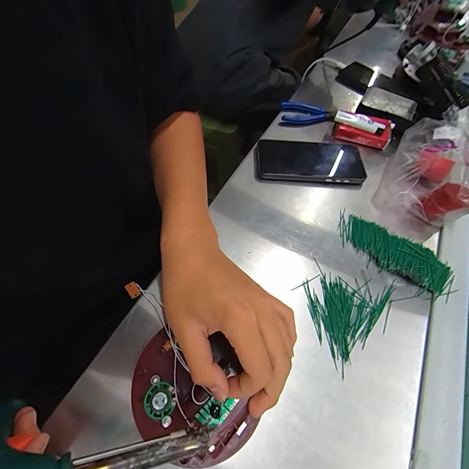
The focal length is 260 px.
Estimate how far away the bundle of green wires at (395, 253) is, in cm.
33.2
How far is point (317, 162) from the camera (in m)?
0.397
